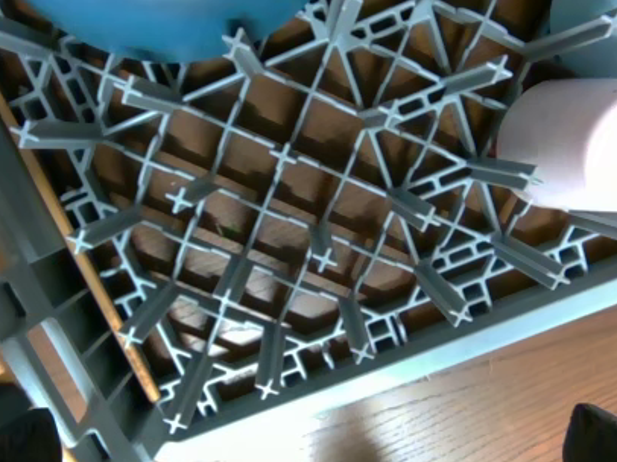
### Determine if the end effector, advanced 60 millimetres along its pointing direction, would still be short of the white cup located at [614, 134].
yes

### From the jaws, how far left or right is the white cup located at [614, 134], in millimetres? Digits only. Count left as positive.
-130

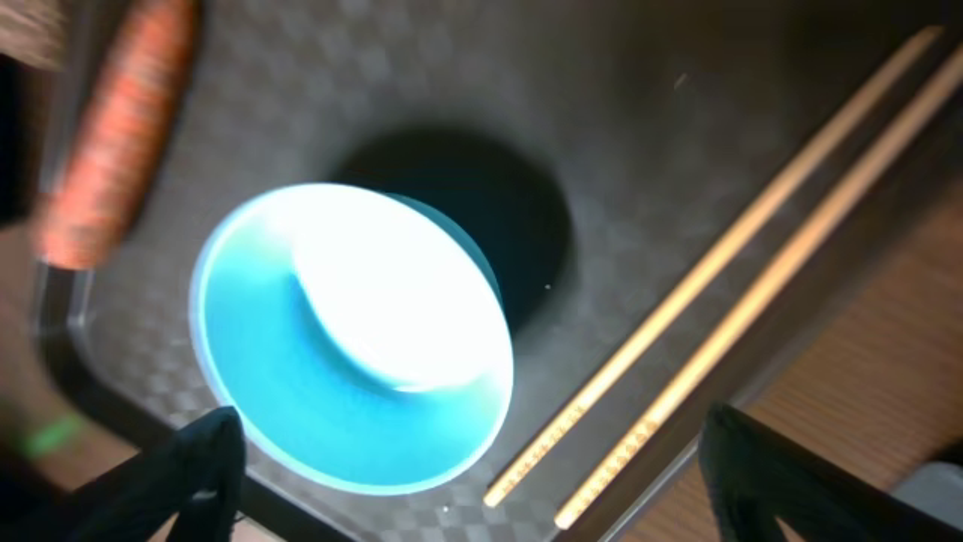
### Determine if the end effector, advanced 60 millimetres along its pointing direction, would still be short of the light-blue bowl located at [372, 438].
yes

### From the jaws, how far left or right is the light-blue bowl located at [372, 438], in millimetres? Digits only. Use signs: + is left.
44

